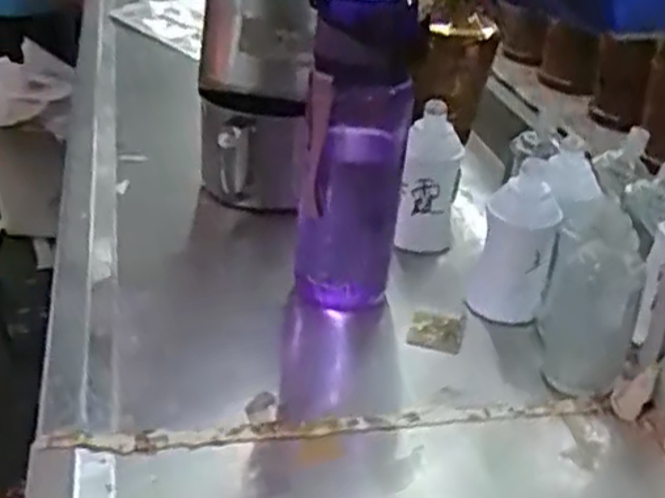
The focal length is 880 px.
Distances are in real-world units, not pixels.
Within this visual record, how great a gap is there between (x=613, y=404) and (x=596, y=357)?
0.032 meters

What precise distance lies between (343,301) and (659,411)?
0.224m

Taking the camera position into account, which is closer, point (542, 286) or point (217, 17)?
point (542, 286)

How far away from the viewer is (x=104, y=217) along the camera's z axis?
0.800 meters

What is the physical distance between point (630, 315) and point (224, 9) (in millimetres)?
378

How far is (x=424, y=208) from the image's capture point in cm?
69.6

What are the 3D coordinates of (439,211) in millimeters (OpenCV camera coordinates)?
(86, -30, 703)

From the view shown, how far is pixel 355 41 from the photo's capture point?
0.550m

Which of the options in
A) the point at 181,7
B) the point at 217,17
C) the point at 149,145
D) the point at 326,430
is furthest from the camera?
the point at 181,7

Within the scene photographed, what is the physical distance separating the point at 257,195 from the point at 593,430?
334mm

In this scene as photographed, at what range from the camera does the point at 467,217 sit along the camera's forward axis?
31.37 inches

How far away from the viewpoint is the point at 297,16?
2.127 ft

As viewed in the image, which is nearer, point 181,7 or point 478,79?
point 478,79

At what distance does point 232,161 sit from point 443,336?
230mm

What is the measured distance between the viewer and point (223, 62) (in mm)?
728

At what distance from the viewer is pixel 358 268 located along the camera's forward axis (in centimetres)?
63.1

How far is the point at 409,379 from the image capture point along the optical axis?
64.5cm

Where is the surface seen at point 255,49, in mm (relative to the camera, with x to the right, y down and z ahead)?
(-59, -154, 686)

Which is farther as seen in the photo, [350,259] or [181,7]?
[181,7]

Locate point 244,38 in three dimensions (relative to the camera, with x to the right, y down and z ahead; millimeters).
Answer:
(-67, -160, 680)

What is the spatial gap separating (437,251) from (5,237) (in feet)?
4.485

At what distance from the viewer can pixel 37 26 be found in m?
1.679

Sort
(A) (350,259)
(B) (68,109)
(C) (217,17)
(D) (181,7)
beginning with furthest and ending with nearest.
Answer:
(B) (68,109) → (D) (181,7) → (C) (217,17) → (A) (350,259)
